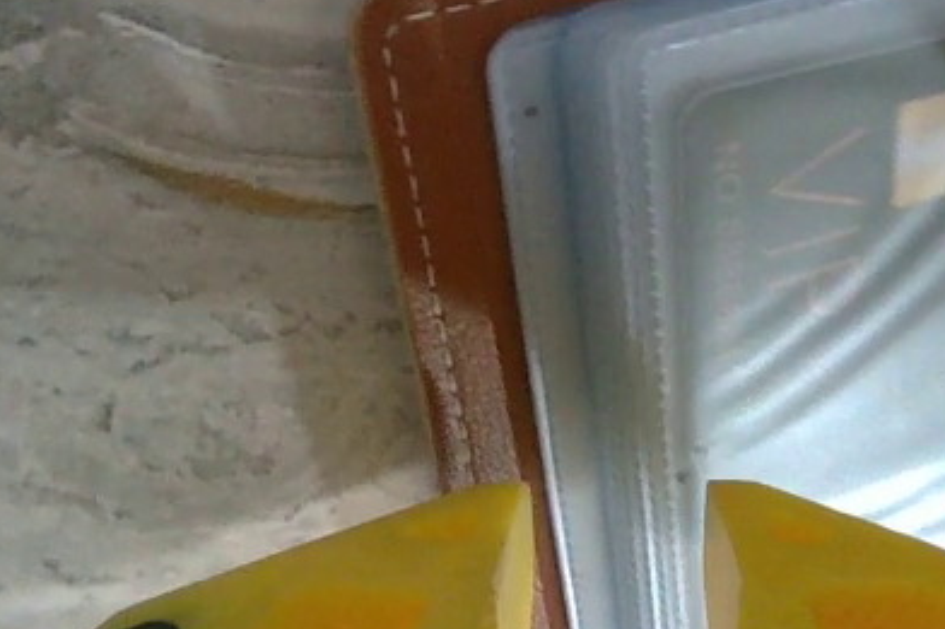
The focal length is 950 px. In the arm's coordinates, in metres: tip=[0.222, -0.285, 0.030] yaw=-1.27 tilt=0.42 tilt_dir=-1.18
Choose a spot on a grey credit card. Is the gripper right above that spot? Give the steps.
Grey credit card: pixel (883, 297)
Spot straight below the gripper: (600, 503)
Gap right in the picture ≈ 0.031 m
Gap up in the picture ≈ 0.019 m
Picture right, in the arm's axes = (cos(yaw), sin(yaw)) = (cos(-1.27), sin(-1.27)) = (0.296, -0.955)
Picture up, in the arm's axes = (-sin(yaw), cos(yaw)) = (0.955, 0.296)
Move = gap right × picture right + gap up × picture up = 0.031 × (0.296, -0.955) + 0.019 × (0.955, 0.296) = (0.027, -0.024) m
New position = tip + move = (0.222, -0.285) + (0.027, -0.024) = (0.249, -0.309) m
Length of the move = √(0.027² + (-0.024)²) = 0.036 m
Lined up (within 0.02 m)? 0.036 ≥ 0.02, so no
